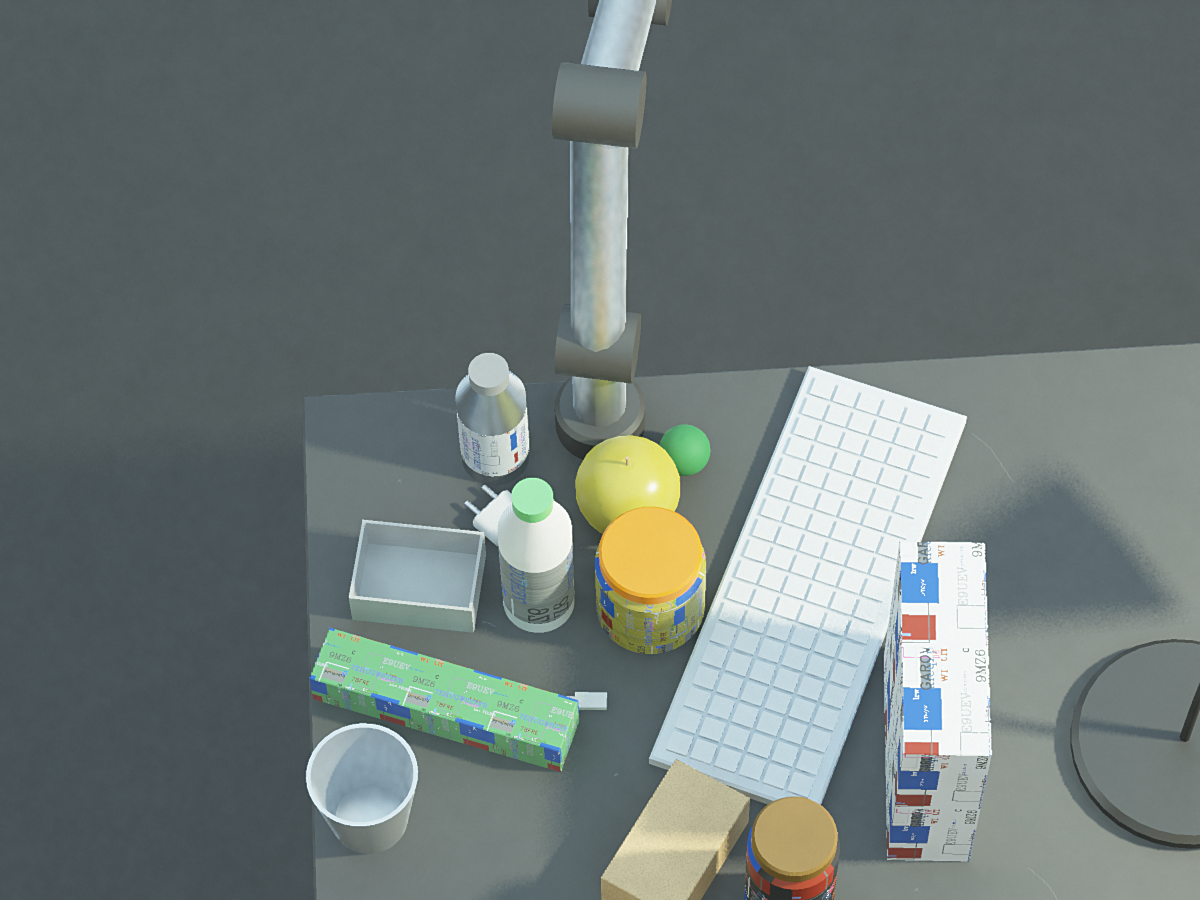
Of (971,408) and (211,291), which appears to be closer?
(971,408)

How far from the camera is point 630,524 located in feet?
8.498

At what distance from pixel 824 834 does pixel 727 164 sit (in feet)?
4.746

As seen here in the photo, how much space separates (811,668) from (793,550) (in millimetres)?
101

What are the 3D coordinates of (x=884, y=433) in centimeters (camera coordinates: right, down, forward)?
(22.0, -1.3, 271.5)

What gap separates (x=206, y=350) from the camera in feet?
11.941

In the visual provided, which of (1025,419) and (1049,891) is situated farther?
(1025,419)

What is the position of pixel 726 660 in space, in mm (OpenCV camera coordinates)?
(95, 158, 2626)

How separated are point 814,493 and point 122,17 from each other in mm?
1438

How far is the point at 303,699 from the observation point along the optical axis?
3.445 metres

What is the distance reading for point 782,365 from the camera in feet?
11.882

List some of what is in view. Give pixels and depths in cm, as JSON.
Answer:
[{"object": "ball", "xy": [686, 448], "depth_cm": 268.7}]

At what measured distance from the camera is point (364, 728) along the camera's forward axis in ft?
8.306

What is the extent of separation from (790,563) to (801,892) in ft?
1.076

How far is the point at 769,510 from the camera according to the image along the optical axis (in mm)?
2684

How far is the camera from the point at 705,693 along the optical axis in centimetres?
261.0

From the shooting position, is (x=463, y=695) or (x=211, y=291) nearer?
(x=463, y=695)

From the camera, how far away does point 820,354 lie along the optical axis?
362.7 centimetres
